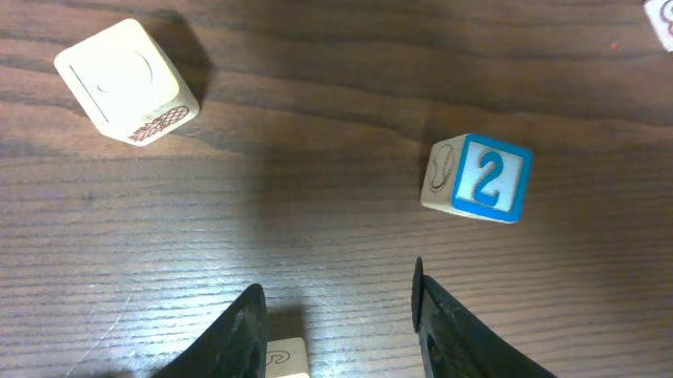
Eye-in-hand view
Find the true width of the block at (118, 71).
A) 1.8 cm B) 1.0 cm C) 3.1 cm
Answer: C) 3.1 cm
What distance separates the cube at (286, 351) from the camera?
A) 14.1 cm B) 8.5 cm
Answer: A) 14.1 cm
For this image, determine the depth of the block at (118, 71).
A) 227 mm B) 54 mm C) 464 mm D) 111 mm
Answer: D) 111 mm
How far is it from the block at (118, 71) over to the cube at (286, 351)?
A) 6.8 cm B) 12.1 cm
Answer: B) 12.1 cm
